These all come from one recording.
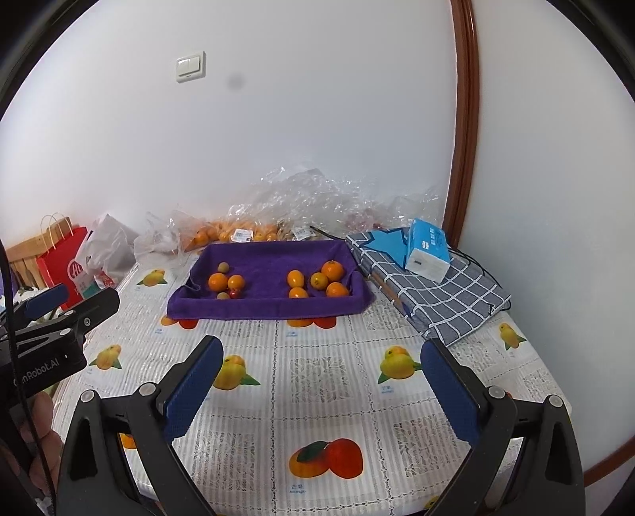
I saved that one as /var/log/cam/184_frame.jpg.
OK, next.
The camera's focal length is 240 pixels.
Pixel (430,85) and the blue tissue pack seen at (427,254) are 53cm apart.
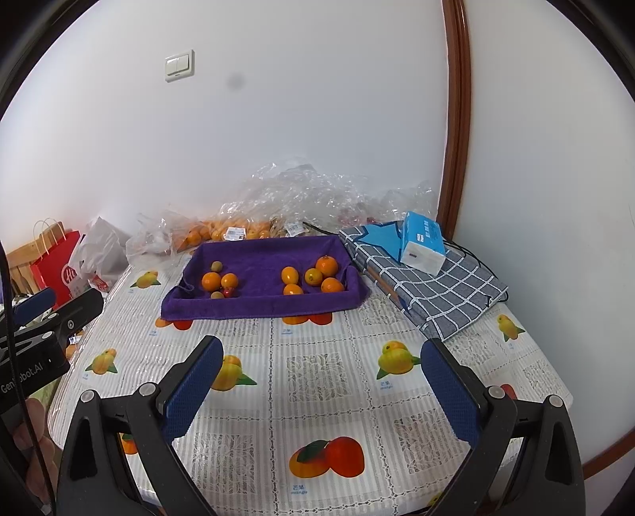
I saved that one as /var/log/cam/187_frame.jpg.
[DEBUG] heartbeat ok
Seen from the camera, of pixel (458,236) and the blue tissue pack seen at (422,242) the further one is pixel (458,236).
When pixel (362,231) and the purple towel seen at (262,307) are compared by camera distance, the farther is pixel (362,231).
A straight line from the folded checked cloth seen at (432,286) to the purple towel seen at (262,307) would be 32cm long.
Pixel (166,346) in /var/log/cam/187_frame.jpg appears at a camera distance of 33cm.
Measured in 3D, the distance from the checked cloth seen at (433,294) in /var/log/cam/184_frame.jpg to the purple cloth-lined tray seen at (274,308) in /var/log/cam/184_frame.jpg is 30cm.
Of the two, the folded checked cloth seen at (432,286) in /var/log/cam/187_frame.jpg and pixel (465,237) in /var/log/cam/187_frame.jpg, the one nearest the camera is the folded checked cloth seen at (432,286) in /var/log/cam/187_frame.jpg.
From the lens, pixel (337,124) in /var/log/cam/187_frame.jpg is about 58cm away.
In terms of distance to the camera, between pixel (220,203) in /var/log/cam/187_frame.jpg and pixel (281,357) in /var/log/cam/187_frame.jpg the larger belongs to pixel (220,203) in /var/log/cam/187_frame.jpg.
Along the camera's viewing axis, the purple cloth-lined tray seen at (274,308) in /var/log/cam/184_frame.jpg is 39cm out.
